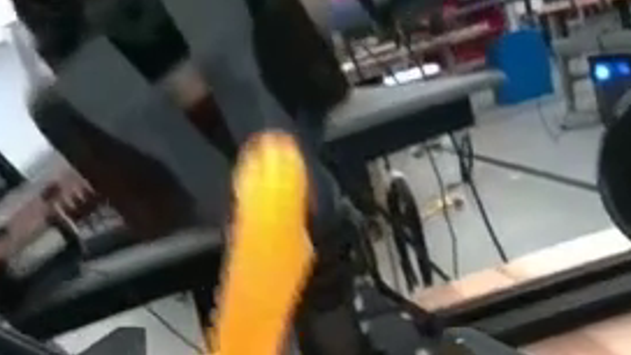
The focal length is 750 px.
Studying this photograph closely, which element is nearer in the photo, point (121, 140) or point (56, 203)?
point (121, 140)

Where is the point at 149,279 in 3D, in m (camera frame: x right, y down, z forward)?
(-0.204, 0.125, 0.901)

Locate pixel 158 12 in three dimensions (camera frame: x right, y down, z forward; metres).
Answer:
(-0.043, -0.045, 0.207)

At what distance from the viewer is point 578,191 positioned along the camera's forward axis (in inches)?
149.95

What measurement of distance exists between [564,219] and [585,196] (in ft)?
0.964

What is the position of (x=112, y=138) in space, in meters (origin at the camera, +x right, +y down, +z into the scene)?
(-0.050, -0.010, 0.183)

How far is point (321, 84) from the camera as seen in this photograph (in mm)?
211

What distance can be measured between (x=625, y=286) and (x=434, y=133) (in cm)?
50.2

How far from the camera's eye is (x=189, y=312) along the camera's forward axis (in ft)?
3.066

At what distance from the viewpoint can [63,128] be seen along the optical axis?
0.627ft

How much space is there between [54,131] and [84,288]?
729mm

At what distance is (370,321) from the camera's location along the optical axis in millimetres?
608

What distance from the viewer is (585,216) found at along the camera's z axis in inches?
135.37

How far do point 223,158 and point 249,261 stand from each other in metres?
0.045

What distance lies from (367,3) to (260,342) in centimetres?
13.5

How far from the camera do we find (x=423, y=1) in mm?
237

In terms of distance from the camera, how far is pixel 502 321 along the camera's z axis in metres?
0.592

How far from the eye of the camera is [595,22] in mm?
5157

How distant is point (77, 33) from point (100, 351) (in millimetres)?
139
